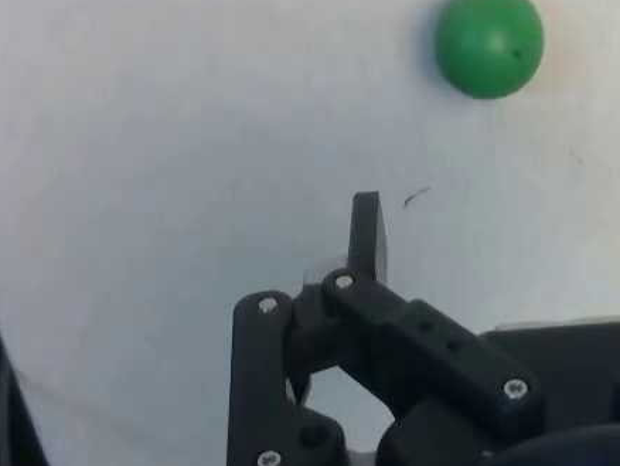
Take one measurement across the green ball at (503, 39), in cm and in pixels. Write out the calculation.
Actual size: about 4.3 cm
Edges: (433, 39), (544, 39)
Size in the image = 544 - 433 = 111 px
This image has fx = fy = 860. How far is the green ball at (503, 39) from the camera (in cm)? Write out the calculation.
Distance from the camera = focal length * actual size / size in the image = 860 * 4.3 / 111 = 33.3 cm
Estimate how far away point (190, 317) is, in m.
0.470
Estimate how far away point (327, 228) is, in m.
0.429
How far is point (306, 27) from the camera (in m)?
0.366
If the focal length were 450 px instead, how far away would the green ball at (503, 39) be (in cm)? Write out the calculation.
Distance from the camera = focal length * actual size / size in the image = 450 * 4.3 / 111 = 17.4 cm
